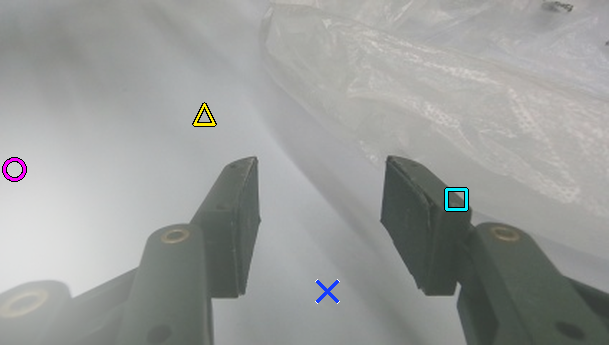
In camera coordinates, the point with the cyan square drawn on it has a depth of 0.073 metres.
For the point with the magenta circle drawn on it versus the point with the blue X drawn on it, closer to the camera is the point with the blue X drawn on it.
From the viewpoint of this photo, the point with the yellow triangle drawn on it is 0.178 metres away.
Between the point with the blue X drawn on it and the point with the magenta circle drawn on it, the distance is 0.188 metres.
